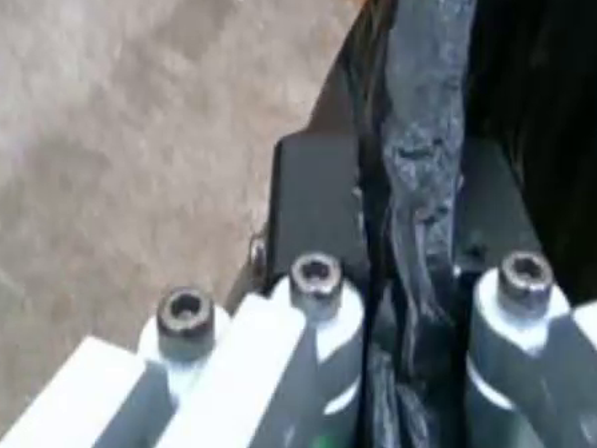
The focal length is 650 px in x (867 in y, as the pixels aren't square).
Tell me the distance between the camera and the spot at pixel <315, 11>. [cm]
74.1
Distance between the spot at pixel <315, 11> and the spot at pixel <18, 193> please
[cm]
38.8
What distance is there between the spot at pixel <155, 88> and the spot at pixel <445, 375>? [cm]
50.6
